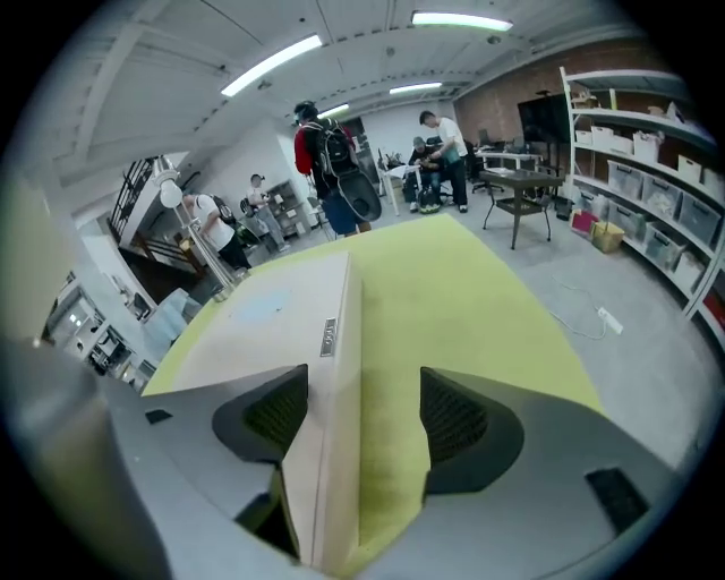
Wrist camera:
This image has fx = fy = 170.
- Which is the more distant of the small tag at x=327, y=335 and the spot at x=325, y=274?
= spot at x=325, y=274
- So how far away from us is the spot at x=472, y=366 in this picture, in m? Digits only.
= 0.132
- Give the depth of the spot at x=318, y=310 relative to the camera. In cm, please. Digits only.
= 17.2
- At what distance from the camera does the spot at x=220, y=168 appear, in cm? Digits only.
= 286.4
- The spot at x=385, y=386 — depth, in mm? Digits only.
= 146
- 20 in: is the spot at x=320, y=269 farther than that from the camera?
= no
